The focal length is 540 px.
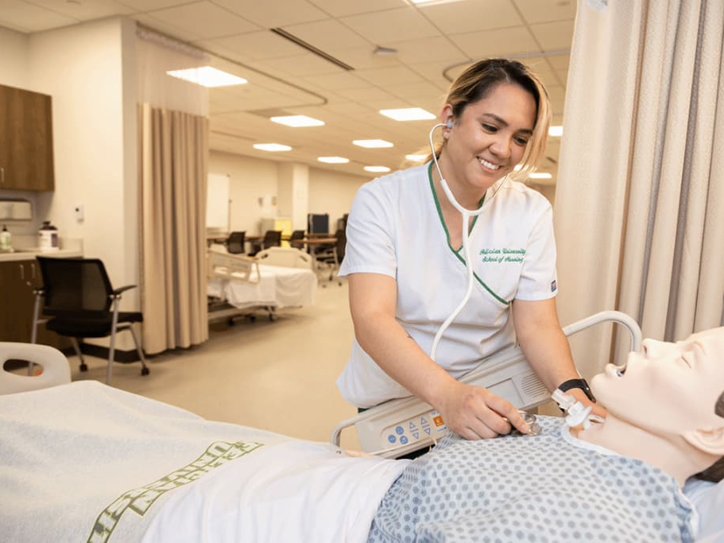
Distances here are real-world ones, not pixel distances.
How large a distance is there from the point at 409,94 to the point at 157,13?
7.93 ft

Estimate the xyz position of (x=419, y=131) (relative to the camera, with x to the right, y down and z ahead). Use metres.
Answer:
(0.75, -1.83, 7.06)

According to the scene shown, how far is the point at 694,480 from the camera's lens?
826mm

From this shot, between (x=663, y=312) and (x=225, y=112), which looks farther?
(x=225, y=112)

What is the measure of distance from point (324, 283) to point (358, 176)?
6.87 m

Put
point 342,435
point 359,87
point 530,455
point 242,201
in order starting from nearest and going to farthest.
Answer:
point 530,455, point 342,435, point 359,87, point 242,201

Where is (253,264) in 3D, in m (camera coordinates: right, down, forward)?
(-0.96, -0.06, 4.83)

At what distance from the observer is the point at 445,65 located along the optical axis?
4182 mm

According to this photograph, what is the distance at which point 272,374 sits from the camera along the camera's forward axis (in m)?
3.71

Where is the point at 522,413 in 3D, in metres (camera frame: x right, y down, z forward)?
(0.28, 0.25, 0.95)

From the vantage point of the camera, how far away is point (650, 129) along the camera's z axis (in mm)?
1410

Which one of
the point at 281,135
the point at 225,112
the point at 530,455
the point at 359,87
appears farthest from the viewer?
the point at 281,135

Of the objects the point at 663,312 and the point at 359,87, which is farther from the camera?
the point at 359,87

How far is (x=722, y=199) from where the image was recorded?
1.35 meters

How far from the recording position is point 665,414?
2.56 feet

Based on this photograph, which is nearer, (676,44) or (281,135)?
(676,44)

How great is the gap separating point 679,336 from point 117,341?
11.6 feet

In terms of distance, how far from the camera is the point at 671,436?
0.78 meters

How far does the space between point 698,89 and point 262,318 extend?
4.83 m

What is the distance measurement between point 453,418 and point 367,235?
17.4 inches

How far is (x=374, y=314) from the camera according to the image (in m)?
1.10

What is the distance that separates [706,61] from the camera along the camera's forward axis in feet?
4.41

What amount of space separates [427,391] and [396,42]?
3.26 m
